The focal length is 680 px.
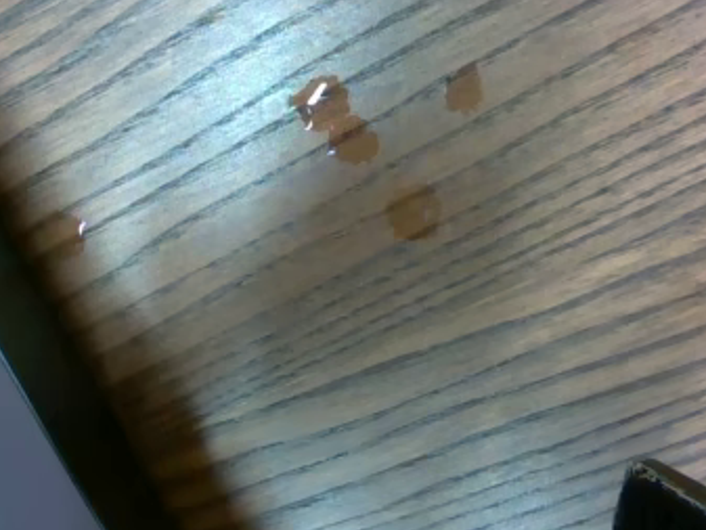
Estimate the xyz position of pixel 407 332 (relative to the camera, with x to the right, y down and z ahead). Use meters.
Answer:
(0.013, 0.017, 0.175)

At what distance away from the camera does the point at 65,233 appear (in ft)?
0.55

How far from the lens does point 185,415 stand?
0.18 m

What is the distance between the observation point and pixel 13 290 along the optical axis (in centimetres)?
15.7

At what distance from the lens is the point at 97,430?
0.16m

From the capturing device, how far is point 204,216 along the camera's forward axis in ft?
0.55

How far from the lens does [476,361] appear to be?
177 mm

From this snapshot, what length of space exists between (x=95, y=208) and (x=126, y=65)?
3.6cm

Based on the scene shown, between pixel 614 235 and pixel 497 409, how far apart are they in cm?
5.2

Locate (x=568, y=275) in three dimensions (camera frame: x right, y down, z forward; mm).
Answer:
(53, 2, 173)

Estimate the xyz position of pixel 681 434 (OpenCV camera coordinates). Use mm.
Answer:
(83, 43, 182)

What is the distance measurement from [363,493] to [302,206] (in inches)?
3.08

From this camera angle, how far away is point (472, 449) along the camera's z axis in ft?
0.60

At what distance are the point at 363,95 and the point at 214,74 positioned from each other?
1.43 inches

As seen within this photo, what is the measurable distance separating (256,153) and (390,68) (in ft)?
0.12

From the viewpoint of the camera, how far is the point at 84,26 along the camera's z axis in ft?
0.52

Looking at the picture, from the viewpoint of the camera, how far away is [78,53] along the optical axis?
0.16 m

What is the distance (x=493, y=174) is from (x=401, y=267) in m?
0.03
